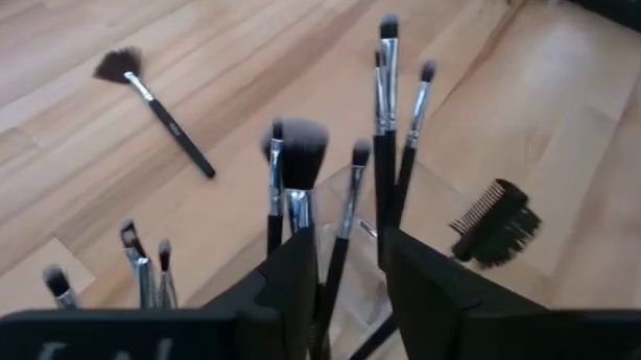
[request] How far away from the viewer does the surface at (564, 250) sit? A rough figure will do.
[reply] 24 cm
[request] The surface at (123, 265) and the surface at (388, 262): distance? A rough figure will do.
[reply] 18 cm
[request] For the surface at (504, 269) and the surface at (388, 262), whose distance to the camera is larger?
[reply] the surface at (504, 269)
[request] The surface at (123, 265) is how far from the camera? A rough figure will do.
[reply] 20 cm
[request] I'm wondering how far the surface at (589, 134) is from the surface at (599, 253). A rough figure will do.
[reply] 12 cm
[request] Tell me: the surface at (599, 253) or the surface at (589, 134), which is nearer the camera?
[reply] the surface at (599, 253)
